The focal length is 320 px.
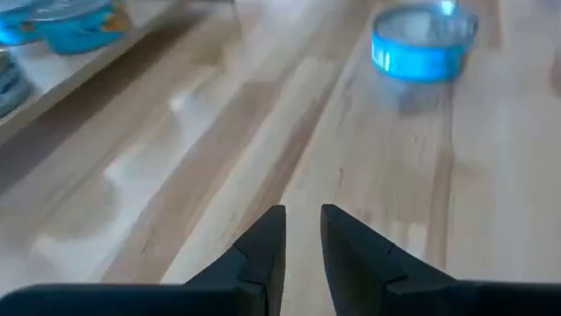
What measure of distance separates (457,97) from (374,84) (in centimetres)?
6.7

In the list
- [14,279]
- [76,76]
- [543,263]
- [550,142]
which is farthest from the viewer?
[76,76]

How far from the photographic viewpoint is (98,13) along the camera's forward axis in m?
0.29

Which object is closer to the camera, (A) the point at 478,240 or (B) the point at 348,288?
(B) the point at 348,288

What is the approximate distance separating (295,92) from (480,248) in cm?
18.7

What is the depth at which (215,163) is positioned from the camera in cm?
24.2

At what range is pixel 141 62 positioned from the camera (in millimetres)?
370

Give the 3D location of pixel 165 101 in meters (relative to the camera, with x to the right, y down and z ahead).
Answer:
(-0.110, -0.053, 0.307)

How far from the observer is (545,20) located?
1.089 ft

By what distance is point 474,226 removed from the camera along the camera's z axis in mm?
182

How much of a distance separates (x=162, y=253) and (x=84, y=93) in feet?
0.76

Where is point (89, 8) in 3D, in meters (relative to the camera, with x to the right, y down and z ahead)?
(-0.173, -0.135, 0.290)

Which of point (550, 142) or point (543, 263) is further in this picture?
point (550, 142)

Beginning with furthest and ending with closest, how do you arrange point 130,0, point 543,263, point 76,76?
point 130,0 → point 76,76 → point 543,263

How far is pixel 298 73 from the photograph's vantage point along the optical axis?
1.032 feet

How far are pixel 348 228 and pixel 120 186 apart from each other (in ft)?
0.67

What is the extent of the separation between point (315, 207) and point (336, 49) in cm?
20.1

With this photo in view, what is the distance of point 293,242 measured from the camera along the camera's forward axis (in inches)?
7.40

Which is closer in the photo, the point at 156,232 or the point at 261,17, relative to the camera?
the point at 156,232

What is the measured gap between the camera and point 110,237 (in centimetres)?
20.5

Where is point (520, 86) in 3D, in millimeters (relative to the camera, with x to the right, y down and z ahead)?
(196, -58, 263)

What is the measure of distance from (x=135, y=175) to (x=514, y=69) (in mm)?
328

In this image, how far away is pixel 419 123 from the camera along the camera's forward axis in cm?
24.5
